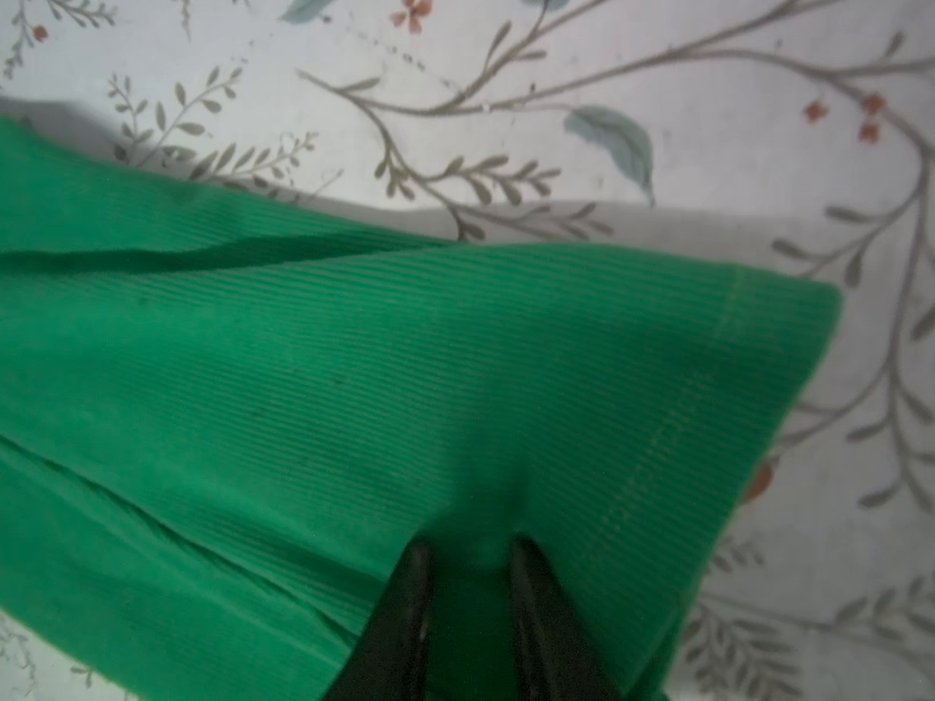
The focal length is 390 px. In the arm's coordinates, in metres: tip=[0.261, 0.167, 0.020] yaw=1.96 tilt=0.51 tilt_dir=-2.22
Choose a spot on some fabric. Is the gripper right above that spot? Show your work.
Fabric: pixel (227, 388)
Where the gripper would land: (469, 560)
Offset right in the picture ≈ -0.070 m
Offset up in the picture ≈ 0.037 m
Picture right, in the arm's axes = (cos(yaw), sin(yaw)) = (cos(1.96), sin(1.96)) = (-0.379, 0.925)
Picture up, in the arm's axes = (-sin(yaw), cos(yaw)) = (-0.925, -0.379)
Move = offset right * picture right + offset up * picture up = -0.070 * (-0.379, 0.925) + 0.037 * (-0.925, -0.379) = (-0.008, -0.079) m
Target = tip + move = (0.261, 0.167) + (-0.008, -0.079) = (0.253, 0.088) m
Length of the move = sqrt((-0.008)^2 + (-0.079)^2) = 0.079 m
Lined up (within 0.02 m)? 0.079 >= 0.02, so no
